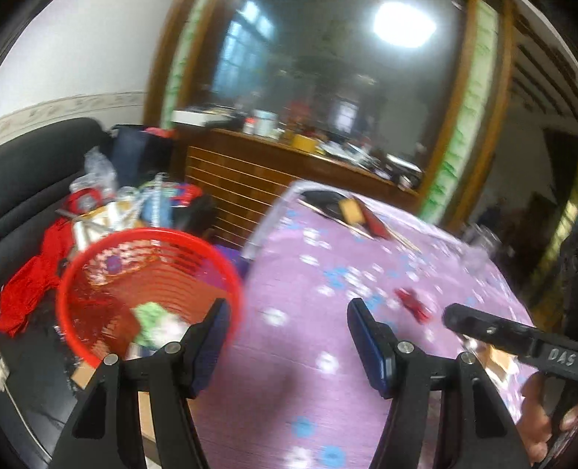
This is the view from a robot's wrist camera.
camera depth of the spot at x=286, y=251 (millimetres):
378
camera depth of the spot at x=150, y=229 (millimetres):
263
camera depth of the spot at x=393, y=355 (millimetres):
69
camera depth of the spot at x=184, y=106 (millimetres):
930
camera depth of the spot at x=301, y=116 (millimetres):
982
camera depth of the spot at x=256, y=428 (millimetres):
138
